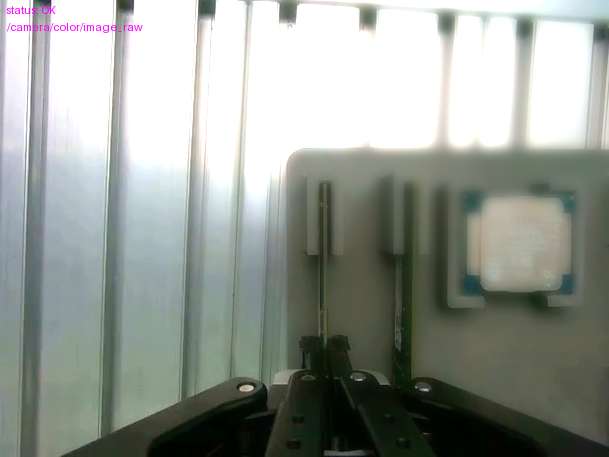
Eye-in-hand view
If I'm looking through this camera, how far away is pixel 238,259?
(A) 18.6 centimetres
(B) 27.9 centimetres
(A)
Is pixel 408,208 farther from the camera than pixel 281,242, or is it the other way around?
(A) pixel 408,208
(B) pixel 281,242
(B)
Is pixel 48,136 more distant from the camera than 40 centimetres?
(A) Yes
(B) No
(B)
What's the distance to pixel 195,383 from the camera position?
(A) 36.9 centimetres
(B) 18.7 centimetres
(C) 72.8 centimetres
(B)
